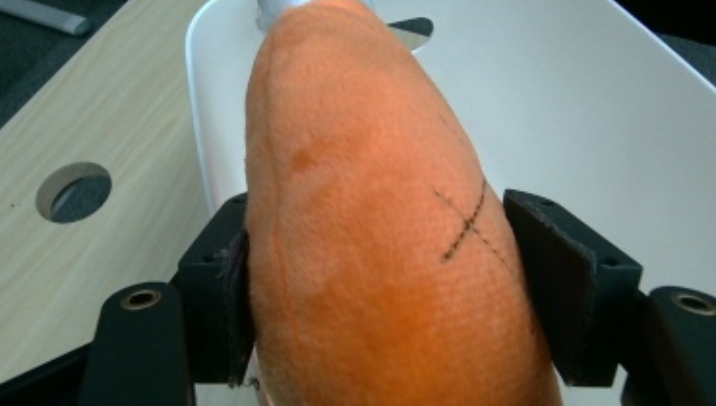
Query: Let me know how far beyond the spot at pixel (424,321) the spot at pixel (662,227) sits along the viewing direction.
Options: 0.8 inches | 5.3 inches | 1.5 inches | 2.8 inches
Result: 5.3 inches
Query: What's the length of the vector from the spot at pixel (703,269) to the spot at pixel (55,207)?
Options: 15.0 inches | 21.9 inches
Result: 15.0 inches
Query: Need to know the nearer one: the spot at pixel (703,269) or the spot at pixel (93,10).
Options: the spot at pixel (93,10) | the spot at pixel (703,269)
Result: the spot at pixel (703,269)
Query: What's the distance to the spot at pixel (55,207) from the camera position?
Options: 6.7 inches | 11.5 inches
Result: 11.5 inches
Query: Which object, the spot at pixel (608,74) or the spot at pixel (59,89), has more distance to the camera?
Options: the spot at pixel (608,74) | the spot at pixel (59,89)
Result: the spot at pixel (59,89)
